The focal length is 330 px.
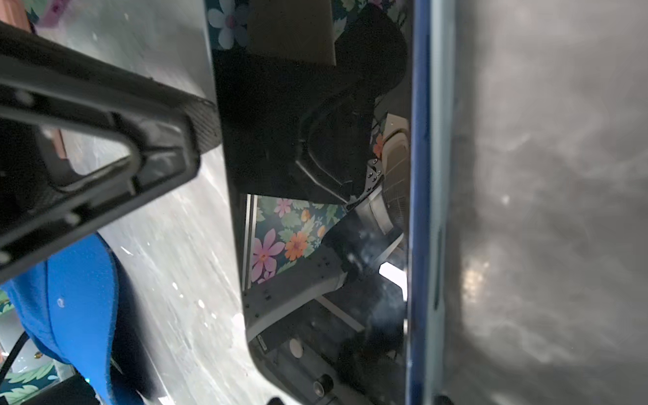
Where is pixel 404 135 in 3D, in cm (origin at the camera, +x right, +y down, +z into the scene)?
(1.9, -1.4, 7.6)

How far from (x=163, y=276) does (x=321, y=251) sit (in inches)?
6.04

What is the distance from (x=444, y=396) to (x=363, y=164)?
0.065 metres

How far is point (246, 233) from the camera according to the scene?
113 mm

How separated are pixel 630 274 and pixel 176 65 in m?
0.159

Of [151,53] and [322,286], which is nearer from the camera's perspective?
[322,286]

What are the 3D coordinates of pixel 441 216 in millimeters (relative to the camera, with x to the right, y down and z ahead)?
(29, 3, 78)

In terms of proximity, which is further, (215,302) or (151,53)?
(215,302)

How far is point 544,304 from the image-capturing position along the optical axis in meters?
0.070

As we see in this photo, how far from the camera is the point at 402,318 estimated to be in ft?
0.269

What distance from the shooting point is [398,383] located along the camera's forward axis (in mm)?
84

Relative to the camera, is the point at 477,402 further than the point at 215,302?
No

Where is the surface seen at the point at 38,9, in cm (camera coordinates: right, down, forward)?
(-15.6, -9.9, 20.6)

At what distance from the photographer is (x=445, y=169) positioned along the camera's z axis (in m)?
0.076

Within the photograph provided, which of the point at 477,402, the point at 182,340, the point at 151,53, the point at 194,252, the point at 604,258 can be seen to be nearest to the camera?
the point at 604,258

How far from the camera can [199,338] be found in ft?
0.659

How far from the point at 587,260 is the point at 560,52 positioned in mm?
39

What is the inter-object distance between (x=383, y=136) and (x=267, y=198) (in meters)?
0.044

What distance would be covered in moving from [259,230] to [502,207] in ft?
0.239

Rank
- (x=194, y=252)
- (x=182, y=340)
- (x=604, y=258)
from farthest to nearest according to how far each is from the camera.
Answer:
(x=182, y=340), (x=194, y=252), (x=604, y=258)

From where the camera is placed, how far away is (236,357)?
177 millimetres

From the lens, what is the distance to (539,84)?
0.062m

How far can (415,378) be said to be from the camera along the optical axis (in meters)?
0.081
